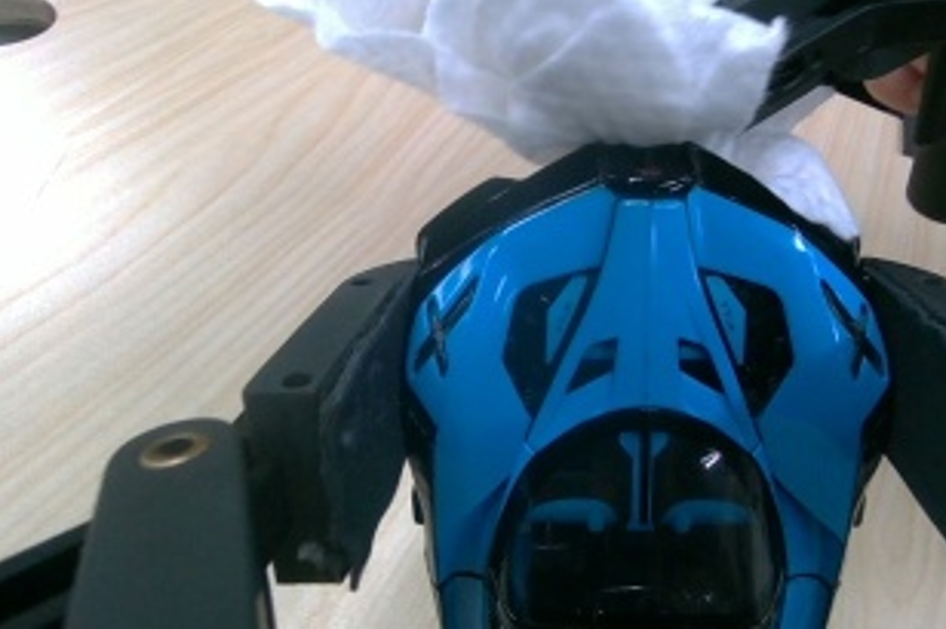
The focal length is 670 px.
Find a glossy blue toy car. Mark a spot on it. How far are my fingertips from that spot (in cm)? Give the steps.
Where the fingertips would meet: at (631, 304), depth: about 11.4 cm
Glossy blue toy car: at (643, 391), depth: about 7.6 cm
Ahead = object depth - fingertip depth = 7.6 - 11.4 = -3.8 cm
Right of the fingertips: about -0.2 cm
Down from the fingertips: about 0.7 cm
Distance = sqrt(ahead^2 + right^2 + down^2) = sqrt((-3.8)^2 + (-0.2)^2 + 0.7^2) = 3.9 cm
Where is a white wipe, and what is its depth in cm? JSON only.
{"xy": [523, 1], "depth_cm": 8.7}
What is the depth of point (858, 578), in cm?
21.3
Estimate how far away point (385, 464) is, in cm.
8.1
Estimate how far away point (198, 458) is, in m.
0.06
